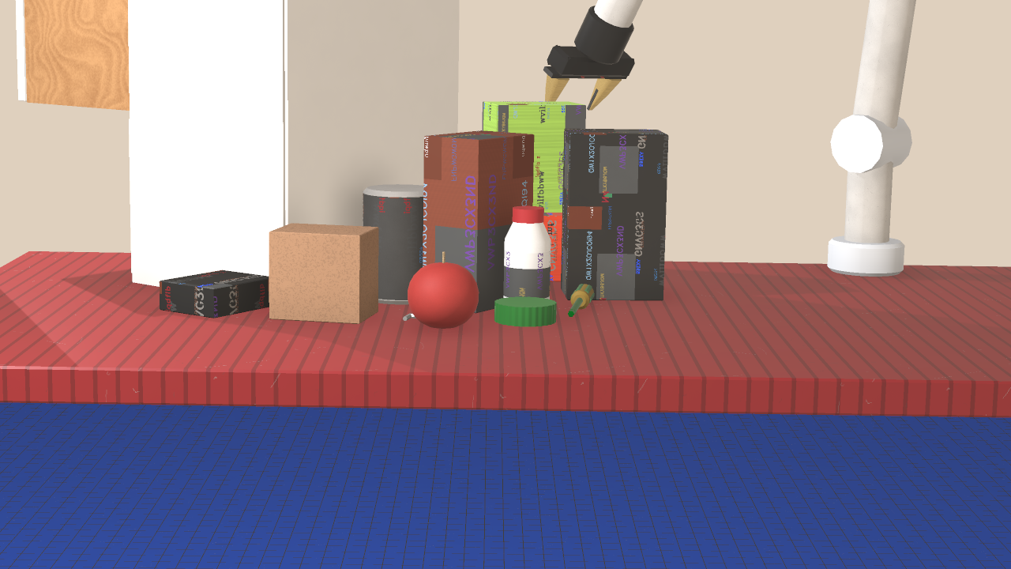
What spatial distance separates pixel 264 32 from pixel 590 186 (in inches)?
13.76

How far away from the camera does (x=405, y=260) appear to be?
68.25 inches

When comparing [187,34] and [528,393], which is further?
[187,34]

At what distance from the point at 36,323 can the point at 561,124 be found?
0.619m

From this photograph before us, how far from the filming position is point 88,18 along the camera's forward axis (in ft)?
6.090

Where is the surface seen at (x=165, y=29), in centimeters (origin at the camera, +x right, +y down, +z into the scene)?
(-33.5, -25.1, 177.3)

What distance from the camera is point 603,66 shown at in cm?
220.0

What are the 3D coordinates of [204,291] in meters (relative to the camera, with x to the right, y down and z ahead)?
(-0.277, 0.006, 1.656)

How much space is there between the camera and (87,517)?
3875 millimetres

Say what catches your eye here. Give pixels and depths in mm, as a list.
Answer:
- box (323, 273): 1637 mm
- cap (525, 311): 1639 mm

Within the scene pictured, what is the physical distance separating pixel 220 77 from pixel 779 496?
8.686ft

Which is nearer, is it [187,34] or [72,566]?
[187,34]

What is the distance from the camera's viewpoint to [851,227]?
6.512ft

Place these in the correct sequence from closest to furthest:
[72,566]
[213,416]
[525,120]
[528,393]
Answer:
[528,393] → [525,120] → [72,566] → [213,416]

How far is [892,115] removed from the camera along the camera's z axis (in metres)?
1.957

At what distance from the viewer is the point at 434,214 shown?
1.717 metres

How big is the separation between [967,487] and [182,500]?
71.67 inches

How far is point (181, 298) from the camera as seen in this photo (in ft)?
5.494
